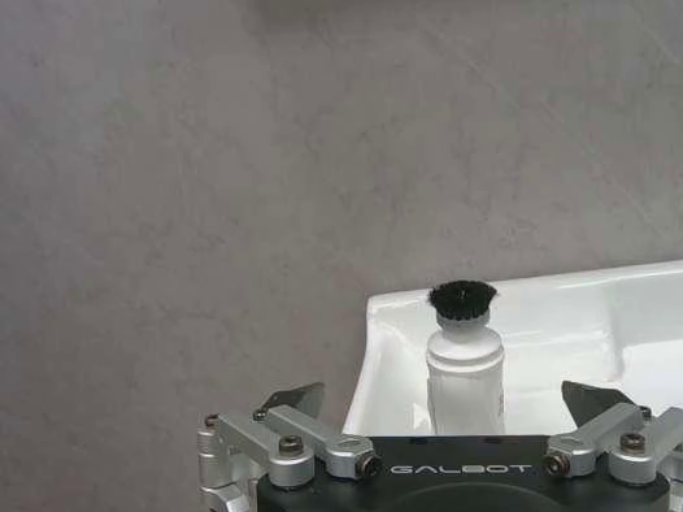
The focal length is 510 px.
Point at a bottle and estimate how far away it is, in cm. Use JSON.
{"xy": [465, 373], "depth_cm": 23.9}
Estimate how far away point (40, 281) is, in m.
0.498
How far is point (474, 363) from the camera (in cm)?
23.9
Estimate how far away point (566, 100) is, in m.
0.420
